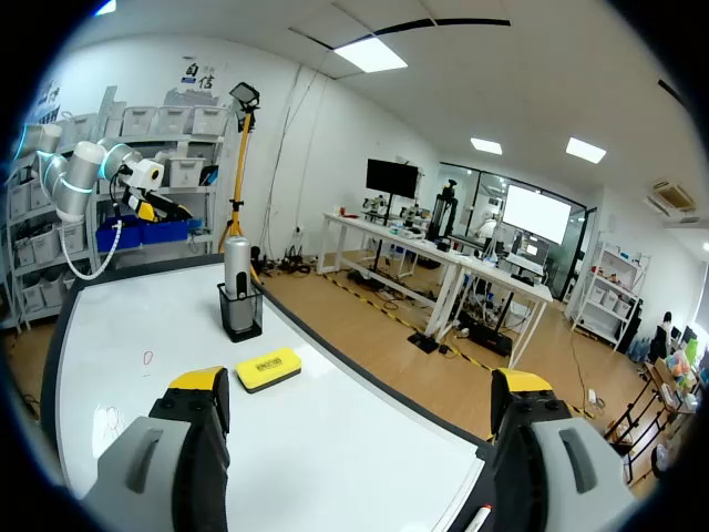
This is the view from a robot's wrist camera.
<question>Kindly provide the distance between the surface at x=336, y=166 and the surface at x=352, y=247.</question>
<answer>141 centimeters</answer>
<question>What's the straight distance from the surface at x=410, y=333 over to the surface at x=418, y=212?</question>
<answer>166 centimeters</answer>
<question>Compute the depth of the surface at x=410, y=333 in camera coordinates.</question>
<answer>199 centimeters</answer>
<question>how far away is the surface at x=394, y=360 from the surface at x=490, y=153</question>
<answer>480 centimeters</answer>
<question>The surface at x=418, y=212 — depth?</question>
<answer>294 centimeters</answer>
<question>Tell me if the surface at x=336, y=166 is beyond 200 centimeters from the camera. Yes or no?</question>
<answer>Yes</answer>
